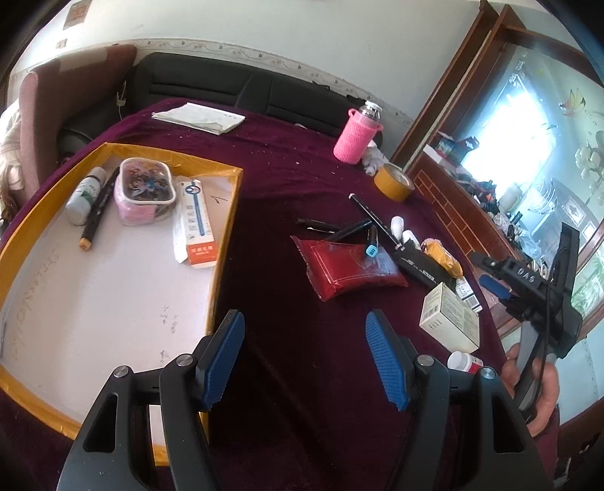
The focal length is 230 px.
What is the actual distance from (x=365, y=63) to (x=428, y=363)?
188.3 centimetres

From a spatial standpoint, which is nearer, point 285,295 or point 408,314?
point 285,295

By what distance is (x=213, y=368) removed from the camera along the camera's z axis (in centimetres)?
7.0

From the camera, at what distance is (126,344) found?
0.130m

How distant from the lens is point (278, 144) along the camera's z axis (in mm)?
482

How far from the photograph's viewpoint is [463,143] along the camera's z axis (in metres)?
1.004

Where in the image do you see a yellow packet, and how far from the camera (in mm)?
(442, 257), 332 mm

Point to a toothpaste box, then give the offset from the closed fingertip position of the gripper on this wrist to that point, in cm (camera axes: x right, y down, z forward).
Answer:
(196,225), offset (-10.7, -6.6, 8.6)

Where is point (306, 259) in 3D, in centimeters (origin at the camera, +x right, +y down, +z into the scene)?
(0.4, 0.4, 24.5)

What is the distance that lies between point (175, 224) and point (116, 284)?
0.299 ft

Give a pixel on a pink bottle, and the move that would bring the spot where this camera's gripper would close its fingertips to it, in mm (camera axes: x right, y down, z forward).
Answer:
(357,138), offset (139, -335, 396)

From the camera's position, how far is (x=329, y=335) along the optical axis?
0.220 m

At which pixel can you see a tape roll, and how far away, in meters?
(393, 183), 0.526 meters

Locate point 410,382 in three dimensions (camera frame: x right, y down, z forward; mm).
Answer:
(37, 44, 65)

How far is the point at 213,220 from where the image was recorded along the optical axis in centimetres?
23.5

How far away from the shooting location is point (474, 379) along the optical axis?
0.204 feet

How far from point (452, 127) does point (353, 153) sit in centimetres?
123.3

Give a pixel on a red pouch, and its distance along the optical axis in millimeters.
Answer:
[349, 266], 264 millimeters

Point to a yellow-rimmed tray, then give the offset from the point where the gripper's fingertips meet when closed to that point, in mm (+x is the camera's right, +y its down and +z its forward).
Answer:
(223,241), offset (-68, -47, 60)

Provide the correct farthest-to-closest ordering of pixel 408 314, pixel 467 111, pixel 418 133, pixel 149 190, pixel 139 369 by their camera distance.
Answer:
1. pixel 418 133
2. pixel 467 111
3. pixel 408 314
4. pixel 149 190
5. pixel 139 369

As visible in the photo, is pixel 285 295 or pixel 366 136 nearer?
pixel 285 295

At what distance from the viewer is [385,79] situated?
1.306 m

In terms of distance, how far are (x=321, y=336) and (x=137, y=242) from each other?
0.680ft
